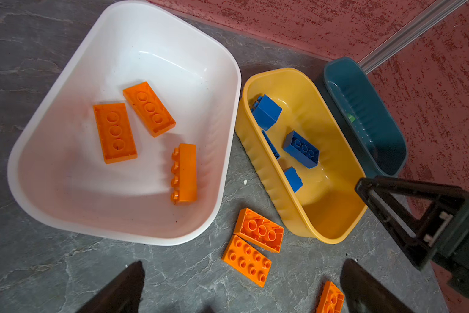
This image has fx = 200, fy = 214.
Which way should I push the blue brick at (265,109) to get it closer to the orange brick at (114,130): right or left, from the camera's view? left
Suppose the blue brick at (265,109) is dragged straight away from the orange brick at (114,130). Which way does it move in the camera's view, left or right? right
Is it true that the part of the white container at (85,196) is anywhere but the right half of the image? yes
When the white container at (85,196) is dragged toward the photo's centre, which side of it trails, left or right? left
